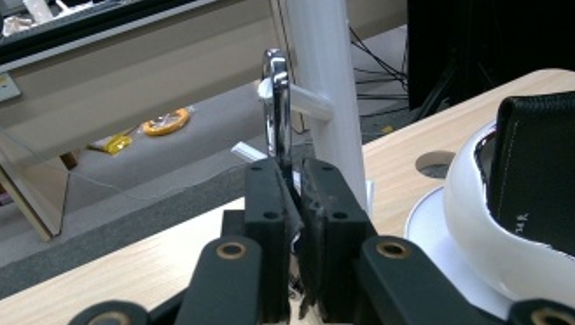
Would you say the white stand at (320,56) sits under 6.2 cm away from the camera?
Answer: no
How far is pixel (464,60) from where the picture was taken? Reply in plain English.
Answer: It's about 133 cm away.
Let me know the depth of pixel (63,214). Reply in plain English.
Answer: Somewhere near 161 cm.
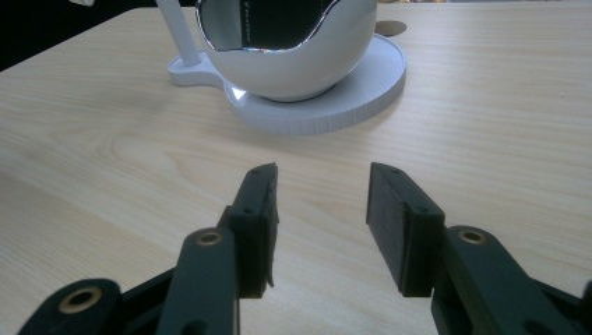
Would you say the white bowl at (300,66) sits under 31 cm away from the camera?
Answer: yes
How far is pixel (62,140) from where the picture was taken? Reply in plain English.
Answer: It's about 29 cm away.
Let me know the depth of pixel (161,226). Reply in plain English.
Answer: Somewhere near 19 cm.
